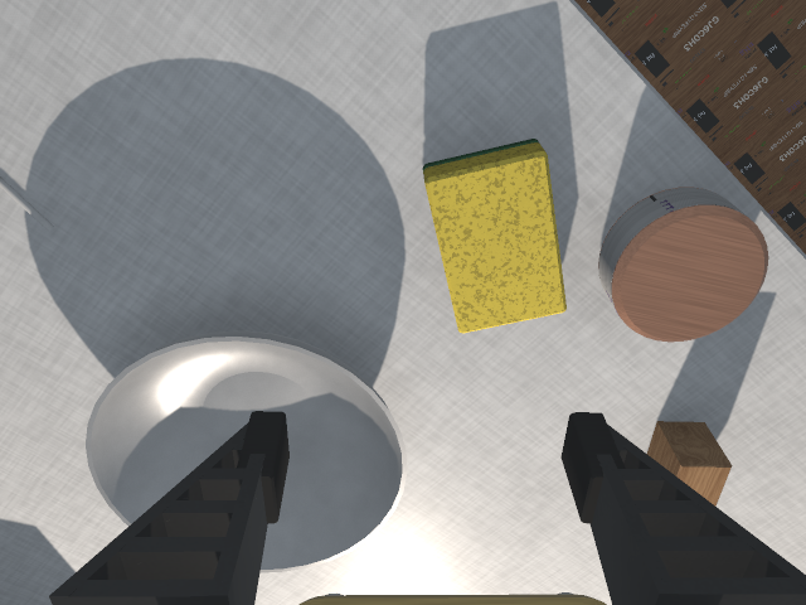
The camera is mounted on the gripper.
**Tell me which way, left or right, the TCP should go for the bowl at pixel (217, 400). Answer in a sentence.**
Relative to the gripper, the bowl at pixel (217, 400) is on the left.

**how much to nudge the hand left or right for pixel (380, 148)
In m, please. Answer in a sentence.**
Seen from the wrist camera, pixel (380, 148) is offset from the fingertips by 0.013 meters left.

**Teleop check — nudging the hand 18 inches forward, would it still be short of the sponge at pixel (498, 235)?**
No

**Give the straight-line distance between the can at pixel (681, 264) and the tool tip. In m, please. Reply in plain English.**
Straight-line range from the fingertips to the can at pixel (681, 264): 0.254 meters.

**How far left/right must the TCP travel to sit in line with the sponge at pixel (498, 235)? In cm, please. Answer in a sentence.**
To line the gripper up with the sponge at pixel (498, 235), it needs to move 4.9 centimeters right.

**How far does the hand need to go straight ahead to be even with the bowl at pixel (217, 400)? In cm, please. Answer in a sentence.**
Depth-wise, along the approach, the bowl at pixel (217, 400) lies in front of the fingers by 22.4 centimeters.

